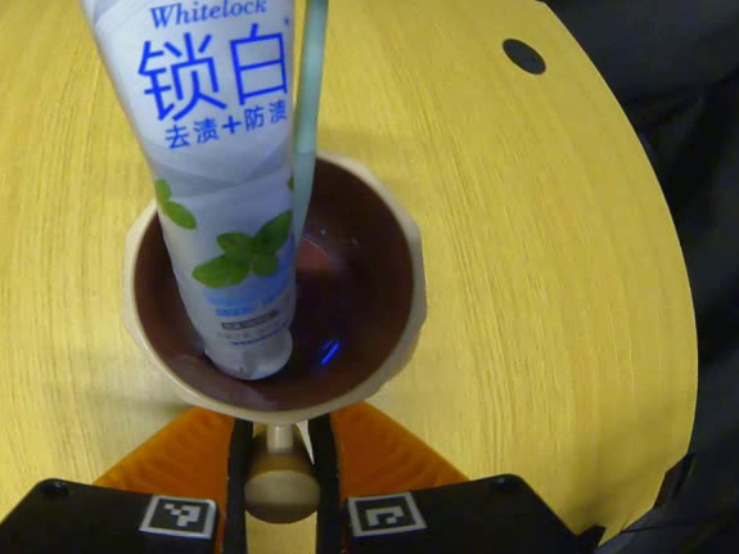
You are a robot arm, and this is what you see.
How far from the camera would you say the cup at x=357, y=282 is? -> Estimated at 13.2 cm.
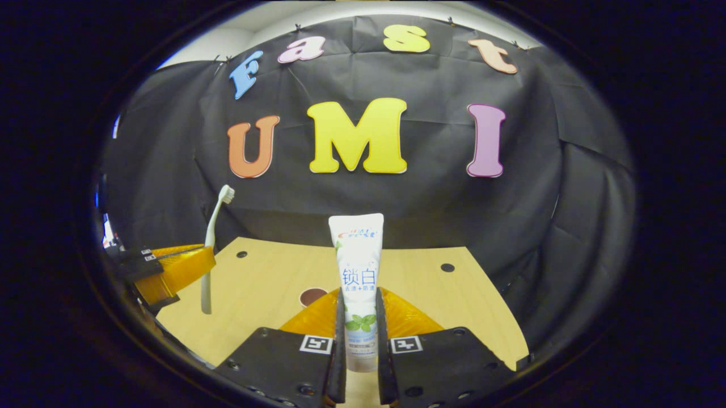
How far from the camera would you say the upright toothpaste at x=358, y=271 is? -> Estimated at 12.2 cm.
